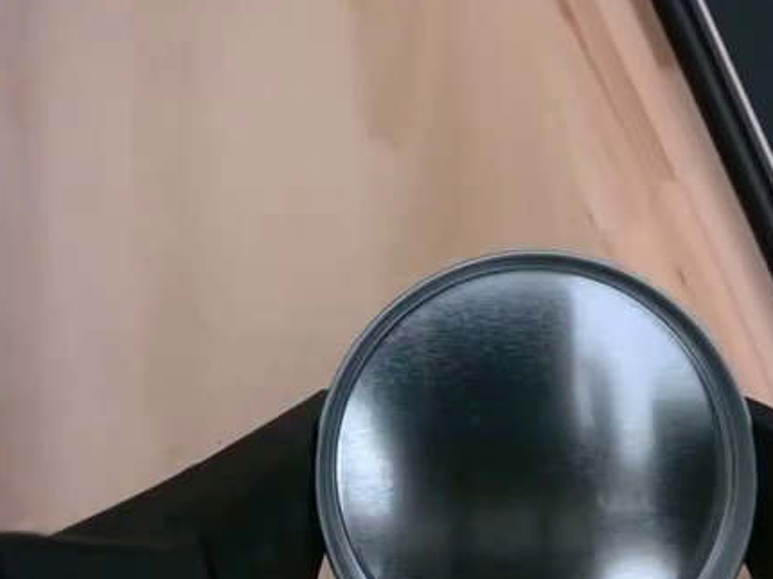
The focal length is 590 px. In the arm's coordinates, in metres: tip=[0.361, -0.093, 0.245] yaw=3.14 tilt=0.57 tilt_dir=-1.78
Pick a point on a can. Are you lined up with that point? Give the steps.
Can: pixel (534, 441)
Going straight down, the gripper lands at: (531, 409)
Gap right in the picture ≈ -0.003 m
Gap up in the picture ≈ -0.005 m
Picture right, in the arm's axes = (cos(yaw), sin(yaw)) = (cos(3.14), sin(3.14)) = (-1.000, 0.002)
Picture up, in the arm's axes = (-sin(yaw), cos(yaw)) = (-0.002, -1.000)
Move = gap right × picture right + gap up × picture up = -0.003 × (-1.000, 0.002) + (-0.005) × (-0.002, -1.000) = (0.003, 0.005) m
Goal = tip + move = (0.361, -0.093) + (0.003, 0.005) = (0.364, -0.088) m
Distance to move = √(0.003² + 0.005²) = 0.006 m
Lined up (within 0.02 m)? 0.006 < 0.02, so yes
